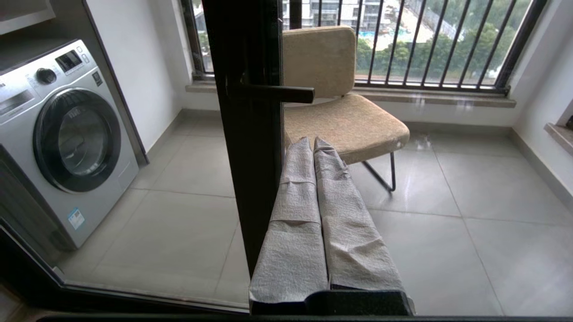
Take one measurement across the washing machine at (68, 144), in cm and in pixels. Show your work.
Real size ≈ 84.6 cm
Endpoints: (17, 41), (104, 216)
Size in the image = √((104 - 17)² + (216 - 41)²) = 195 px
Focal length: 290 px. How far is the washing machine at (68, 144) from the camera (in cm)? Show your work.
Distance from the camera = focal length · real size / size in the image = 290 · 84.6 / 195 = 125.8 cm
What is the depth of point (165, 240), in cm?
144.3
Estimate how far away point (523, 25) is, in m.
1.757
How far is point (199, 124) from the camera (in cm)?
217.4
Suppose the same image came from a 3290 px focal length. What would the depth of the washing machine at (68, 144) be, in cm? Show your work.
Distance from the camera = focal length · real size / size in the image = 3290 · 84.6 / 195 = 1427.4 cm
